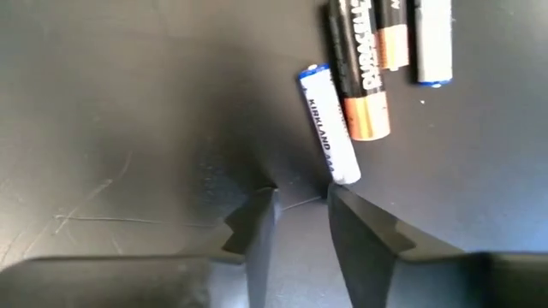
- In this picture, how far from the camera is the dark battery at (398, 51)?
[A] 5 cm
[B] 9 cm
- [B]
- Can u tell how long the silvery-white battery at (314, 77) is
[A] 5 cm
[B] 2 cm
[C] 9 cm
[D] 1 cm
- [A]
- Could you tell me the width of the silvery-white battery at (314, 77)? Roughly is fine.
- 1 cm
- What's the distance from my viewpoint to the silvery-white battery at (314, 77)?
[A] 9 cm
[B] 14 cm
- [A]
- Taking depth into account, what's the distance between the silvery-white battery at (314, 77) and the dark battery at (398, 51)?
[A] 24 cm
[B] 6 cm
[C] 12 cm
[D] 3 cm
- [D]
